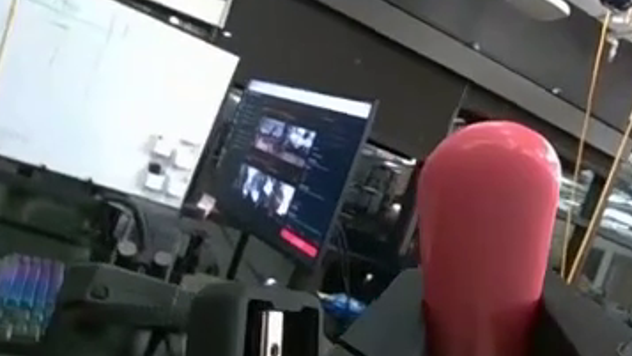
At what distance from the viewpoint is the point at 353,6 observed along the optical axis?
11.557ft

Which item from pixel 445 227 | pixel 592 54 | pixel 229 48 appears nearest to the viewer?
pixel 445 227

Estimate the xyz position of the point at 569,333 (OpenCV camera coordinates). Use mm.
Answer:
(33, 21, 71)

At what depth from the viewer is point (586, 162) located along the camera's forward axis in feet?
13.283

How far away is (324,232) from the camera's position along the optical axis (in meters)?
1.009

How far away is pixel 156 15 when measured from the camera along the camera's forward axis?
3269 millimetres

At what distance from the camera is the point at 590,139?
4.022 meters

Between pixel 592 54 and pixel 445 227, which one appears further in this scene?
pixel 592 54

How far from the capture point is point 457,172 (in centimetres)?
7.9

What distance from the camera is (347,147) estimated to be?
40.27 inches

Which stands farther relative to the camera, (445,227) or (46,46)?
(46,46)

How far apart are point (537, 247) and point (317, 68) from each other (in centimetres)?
347.7

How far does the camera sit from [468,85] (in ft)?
12.413

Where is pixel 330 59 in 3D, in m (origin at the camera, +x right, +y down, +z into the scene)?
(0.100, -0.713, 3.514)

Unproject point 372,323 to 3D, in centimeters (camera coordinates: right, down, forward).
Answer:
(0.8, 2.0, 7.9)

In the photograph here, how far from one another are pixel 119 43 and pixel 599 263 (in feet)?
12.301

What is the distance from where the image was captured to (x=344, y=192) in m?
1.003

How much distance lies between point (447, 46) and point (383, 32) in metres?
0.447

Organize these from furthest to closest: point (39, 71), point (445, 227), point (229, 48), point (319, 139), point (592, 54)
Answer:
point (592, 54) → point (229, 48) → point (39, 71) → point (319, 139) → point (445, 227)

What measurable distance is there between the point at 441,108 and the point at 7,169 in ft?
7.976

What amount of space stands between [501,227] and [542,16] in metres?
2.672

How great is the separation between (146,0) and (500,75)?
221.5 centimetres
